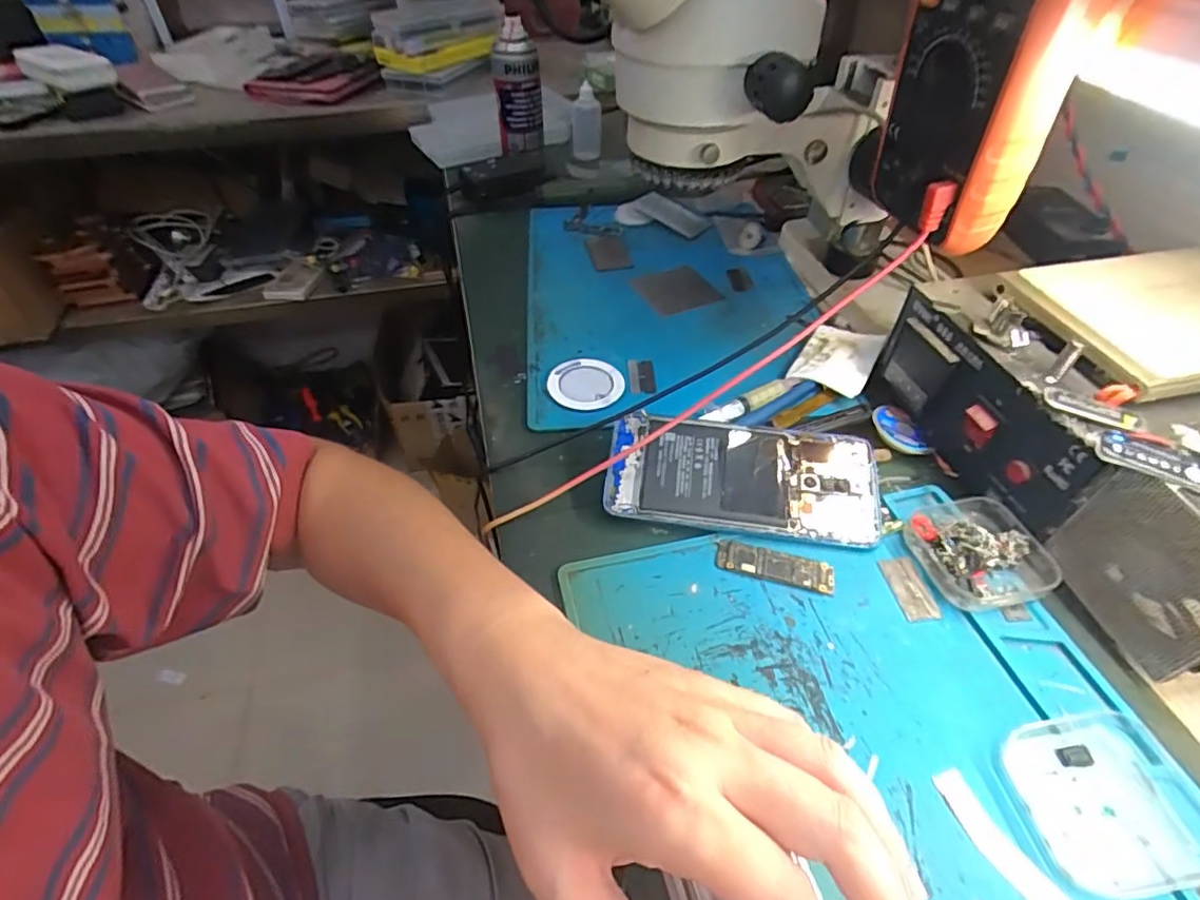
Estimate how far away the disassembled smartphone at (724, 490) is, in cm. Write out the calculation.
Opposite edges: (608, 470), (882, 504)
Real span across the view ≈ 17.1 cm
Span in pixels = √((882 − 608)² + (504 − 470)²) = 276 px
Focal length ≈ 590 px
Distance from the camera = focal length × real span ÷ span in pixels = 590 × 17.1 ÷ 276 = 36.6 cm
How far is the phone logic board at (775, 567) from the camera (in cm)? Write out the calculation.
Opposite edges: (715, 552), (834, 582)
Real span across the view ≈ 7.0 cm
Span in pixels = √((834 − 715)² + (582 − 552)²) = 123 px
Distance from the camera = focal length × real span ÷ span in pixels = 590 × 7.0 ÷ 123 = 33.6 cm
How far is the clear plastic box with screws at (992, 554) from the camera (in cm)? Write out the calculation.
Opposite edges: (933, 506), (1022, 605)
Real span across the view ≈ 7.5 cm
Span in pixels = √((1022 − 933)² + (605 − 506)²) = 133 px
Distance from the camera = focal length × real span ÷ span in pixels = 590 × 7.5 ÷ 133 = 33.3 cm
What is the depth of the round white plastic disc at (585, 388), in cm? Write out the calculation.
Opposite edges: (545, 385), (625, 384)
Real span across the view ≈ 6.1 cm
Span in pixels = √((625 − 545)² + (385 − 384)²) = 80 px
Distance from the camera = focal length × real span ÷ span in pixels = 590 × 6.1 ÷ 80 = 45.0 cm
